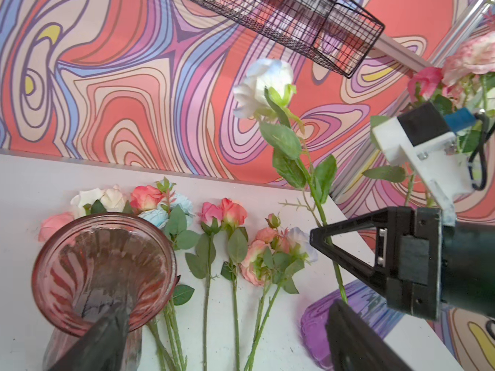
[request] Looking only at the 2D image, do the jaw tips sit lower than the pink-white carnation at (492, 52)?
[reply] Yes.
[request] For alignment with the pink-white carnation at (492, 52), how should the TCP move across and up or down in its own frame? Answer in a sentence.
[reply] The in-plane displacement from the gripper axis to the pink-white carnation at (492, 52) amounts to 33.1 cm to the right and 8.1 cm up.
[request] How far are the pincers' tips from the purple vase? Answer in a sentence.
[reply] From the fingertips, the distance to the purple vase comes to 35.5 cm.
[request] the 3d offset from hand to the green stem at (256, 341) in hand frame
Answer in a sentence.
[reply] The fingertips will meet the green stem at (256, 341) after a gripper-frame move of 5.0 cm to the right, 29.0 cm down and 16.7 cm forward.
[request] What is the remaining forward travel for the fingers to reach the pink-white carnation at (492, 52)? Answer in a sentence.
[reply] For the fingertips to be even with the pink-white carnation at (492, 52), the arm must advance 26.6 cm.
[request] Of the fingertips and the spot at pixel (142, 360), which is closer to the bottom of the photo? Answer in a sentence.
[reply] The spot at pixel (142, 360) is closer to the bottom edge than the fingertips.
